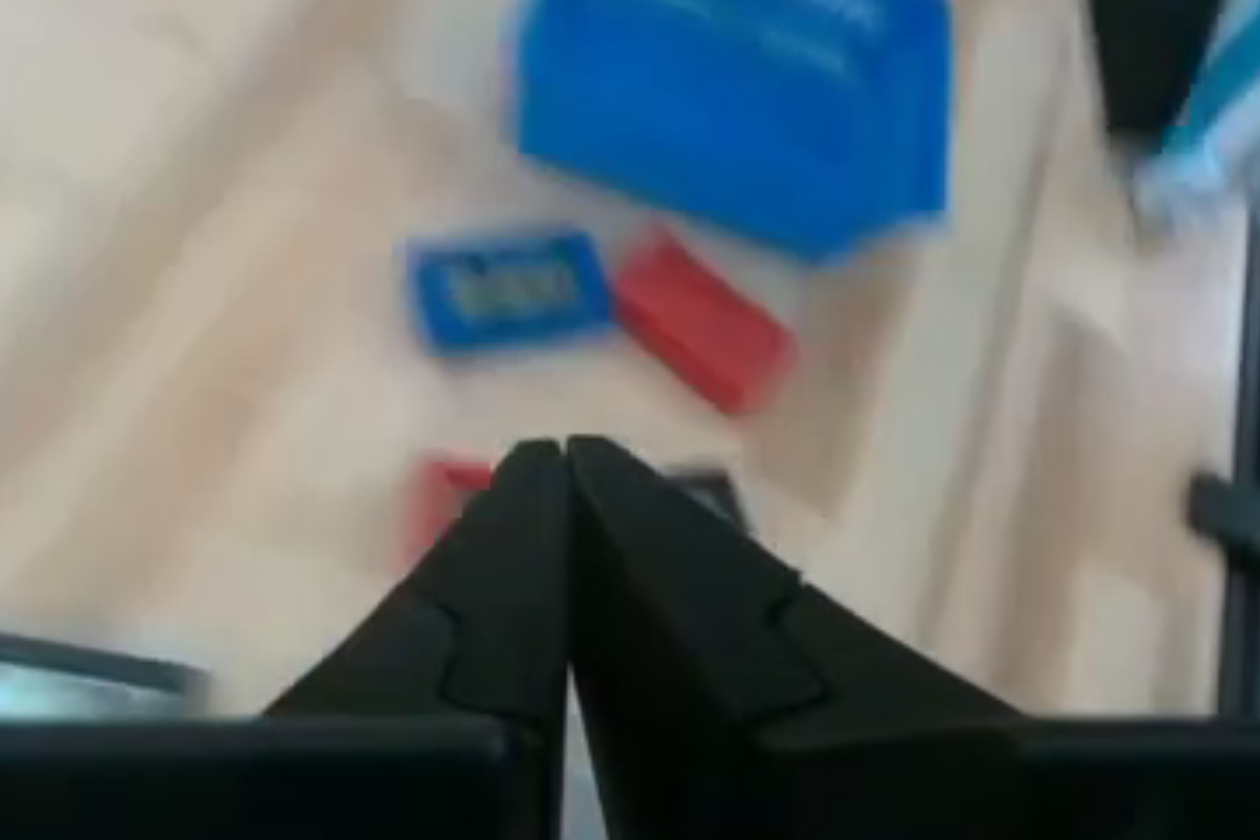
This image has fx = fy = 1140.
The camera sees the red block at (701,323) at a depth of 0.386 m.
Measured across, the red block at (701,323) comes to 0.037 m.
End to end, the red block at (701,323) spans about 0.066 m.
